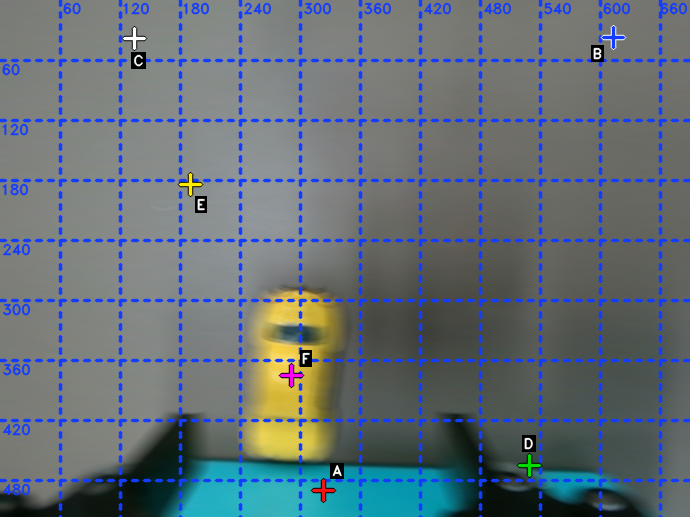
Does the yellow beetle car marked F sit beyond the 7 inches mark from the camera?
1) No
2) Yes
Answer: 2
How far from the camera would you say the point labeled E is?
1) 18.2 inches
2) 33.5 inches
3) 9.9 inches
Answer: 3
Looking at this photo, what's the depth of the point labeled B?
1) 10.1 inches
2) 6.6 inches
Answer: 1
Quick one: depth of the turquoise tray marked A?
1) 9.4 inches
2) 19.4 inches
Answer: 1
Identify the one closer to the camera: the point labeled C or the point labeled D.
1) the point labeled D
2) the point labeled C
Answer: 2
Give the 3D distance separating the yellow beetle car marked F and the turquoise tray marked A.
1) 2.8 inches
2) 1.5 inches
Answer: 1
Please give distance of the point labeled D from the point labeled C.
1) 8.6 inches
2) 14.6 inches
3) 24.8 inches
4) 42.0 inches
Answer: 2
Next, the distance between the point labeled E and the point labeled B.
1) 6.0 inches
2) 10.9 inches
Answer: 2
